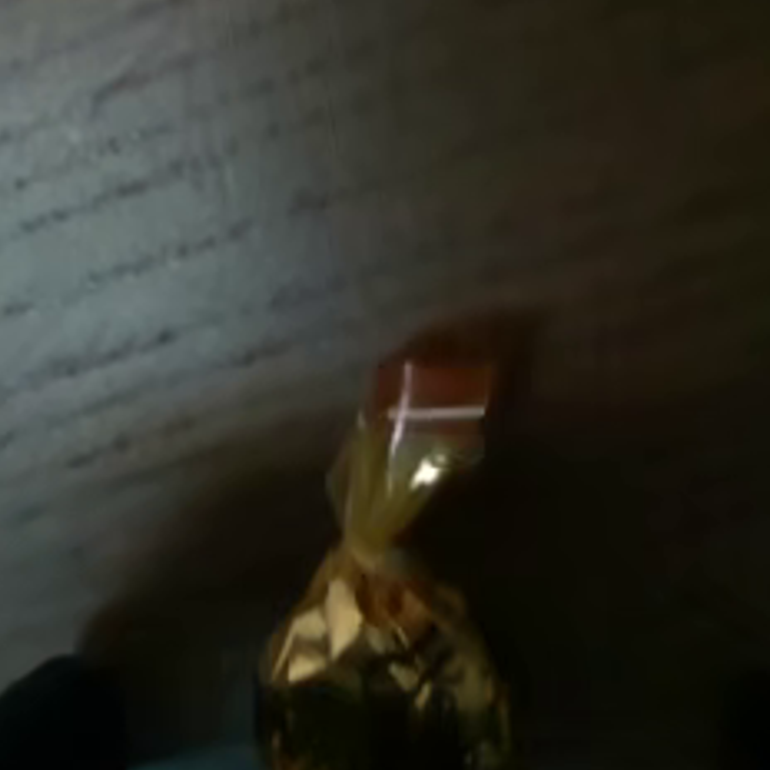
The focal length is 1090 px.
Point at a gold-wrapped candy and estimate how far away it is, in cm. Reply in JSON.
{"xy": [383, 718], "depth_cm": 8.4}
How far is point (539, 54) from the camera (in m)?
0.085
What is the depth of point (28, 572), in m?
0.093
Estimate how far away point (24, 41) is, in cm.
8.4
